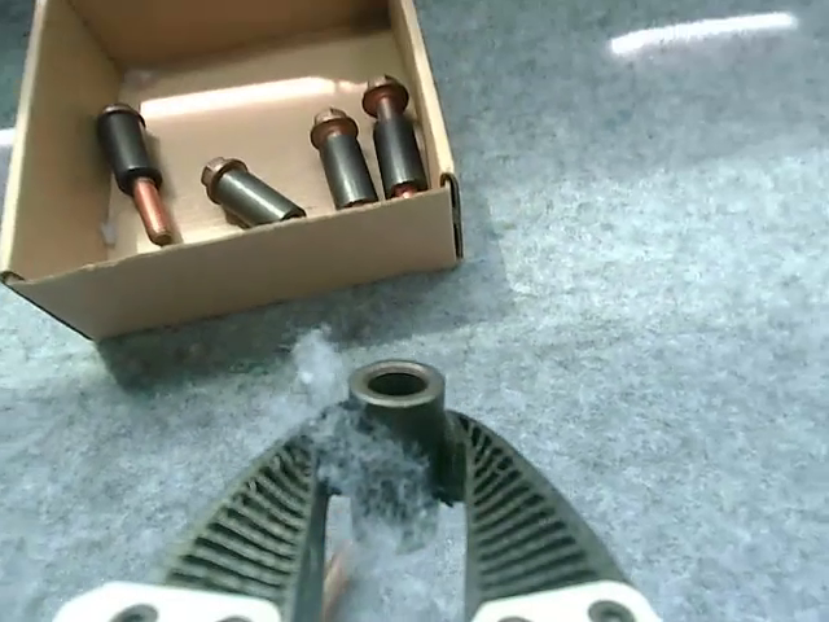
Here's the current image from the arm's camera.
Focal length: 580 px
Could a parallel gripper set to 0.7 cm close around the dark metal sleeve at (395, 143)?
No

